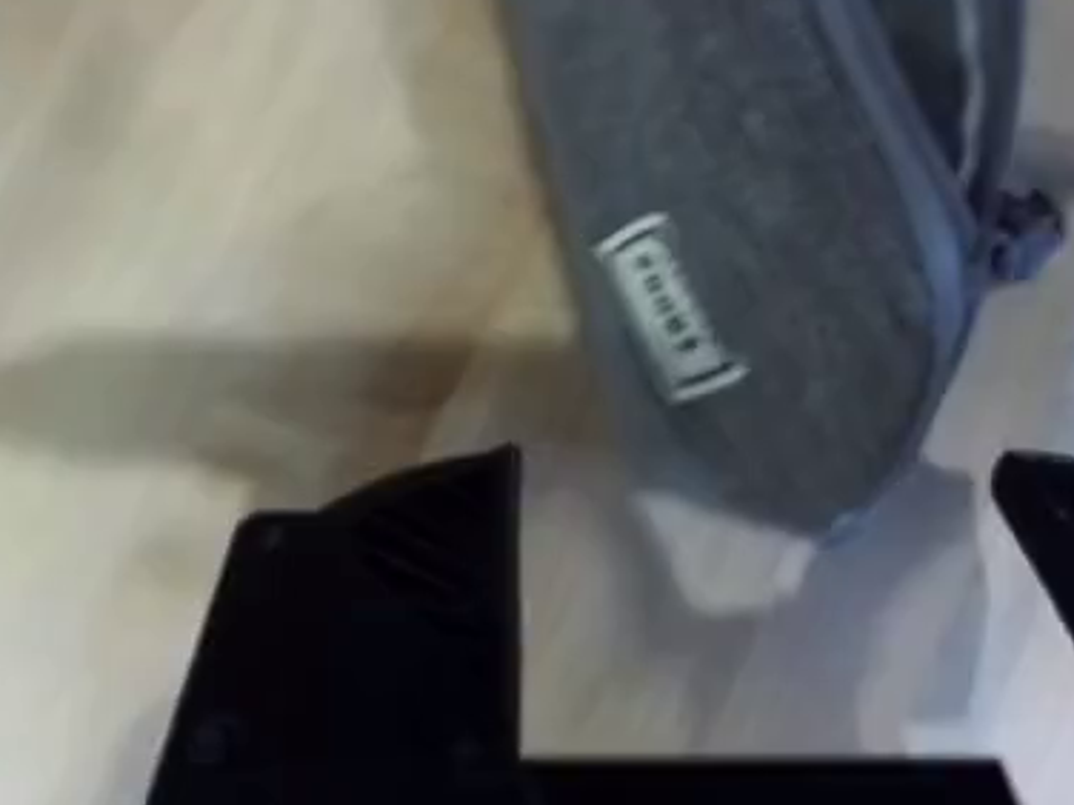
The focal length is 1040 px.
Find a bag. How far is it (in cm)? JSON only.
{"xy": [766, 12], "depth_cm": 17.1}
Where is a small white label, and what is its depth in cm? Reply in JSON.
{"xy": [695, 369], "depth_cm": 20.9}
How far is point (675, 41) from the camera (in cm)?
18.8
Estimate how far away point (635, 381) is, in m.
0.226
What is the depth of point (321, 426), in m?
0.235
